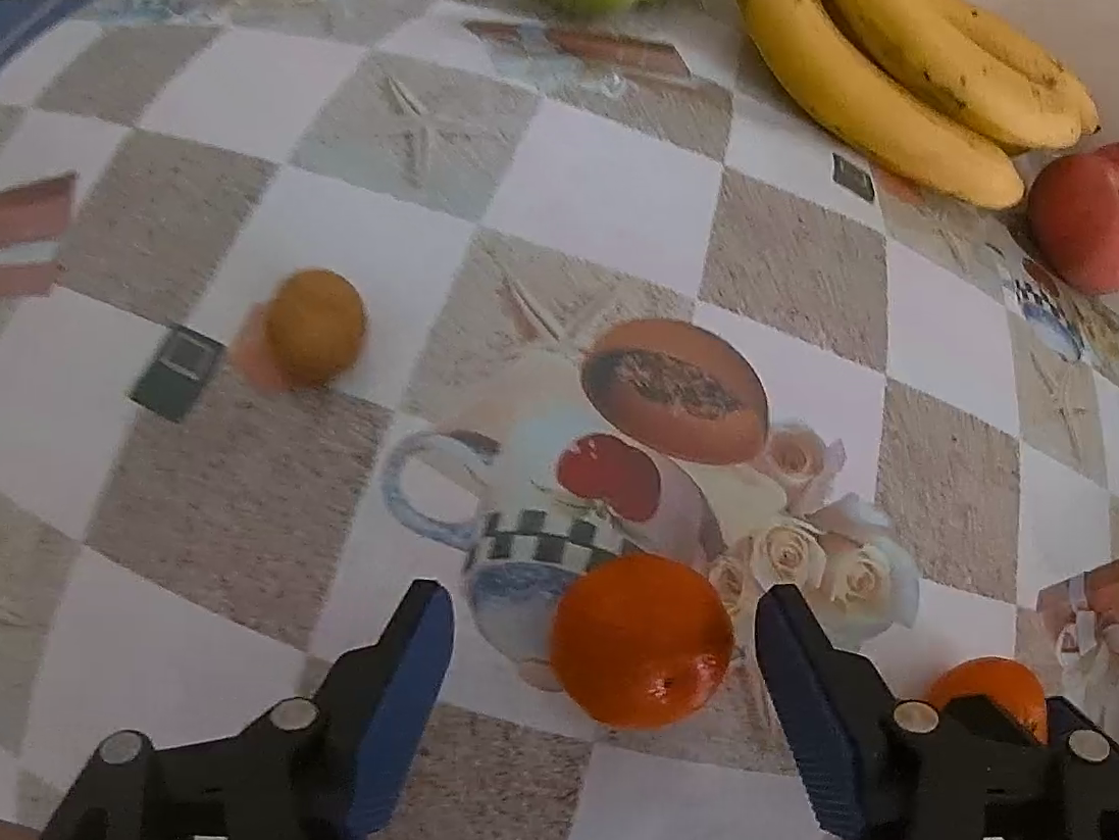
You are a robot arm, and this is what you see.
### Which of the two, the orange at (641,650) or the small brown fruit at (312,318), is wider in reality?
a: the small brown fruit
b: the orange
b

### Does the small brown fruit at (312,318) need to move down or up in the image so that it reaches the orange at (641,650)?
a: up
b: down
b

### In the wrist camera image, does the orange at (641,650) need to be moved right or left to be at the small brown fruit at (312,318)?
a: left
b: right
a

